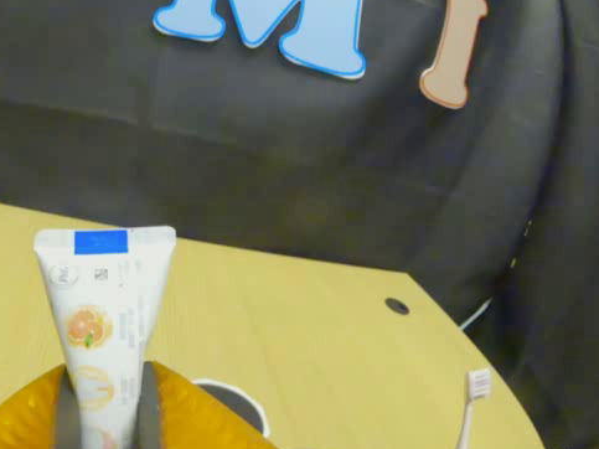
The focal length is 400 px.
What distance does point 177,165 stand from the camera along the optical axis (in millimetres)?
620

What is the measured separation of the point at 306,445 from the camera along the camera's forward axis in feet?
1.236

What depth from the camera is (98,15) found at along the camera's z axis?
1.554ft

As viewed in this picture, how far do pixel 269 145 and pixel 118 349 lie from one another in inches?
23.98

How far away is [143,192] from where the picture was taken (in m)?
0.615

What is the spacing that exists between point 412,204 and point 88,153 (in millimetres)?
658

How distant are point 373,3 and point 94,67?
51.8 centimetres

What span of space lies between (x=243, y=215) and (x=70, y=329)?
625 millimetres

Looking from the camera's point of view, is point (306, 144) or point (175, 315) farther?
point (306, 144)

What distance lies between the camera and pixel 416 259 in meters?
0.892

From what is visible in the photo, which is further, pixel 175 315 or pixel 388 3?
pixel 388 3

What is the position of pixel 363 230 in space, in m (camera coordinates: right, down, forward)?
(0.138, 0.013, 0.829)

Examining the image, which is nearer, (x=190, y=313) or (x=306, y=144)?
(x=190, y=313)

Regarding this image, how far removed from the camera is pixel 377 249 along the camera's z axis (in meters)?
0.865

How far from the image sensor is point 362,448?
1.325ft

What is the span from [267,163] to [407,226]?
373 mm

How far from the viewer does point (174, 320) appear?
0.474 meters

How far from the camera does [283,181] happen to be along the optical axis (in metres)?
0.709

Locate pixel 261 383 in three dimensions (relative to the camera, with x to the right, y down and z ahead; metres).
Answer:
(-0.028, 0.209, 0.438)

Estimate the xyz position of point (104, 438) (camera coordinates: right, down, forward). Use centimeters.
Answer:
(-4.8, 7.3, 9.2)

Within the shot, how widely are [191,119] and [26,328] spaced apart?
434mm
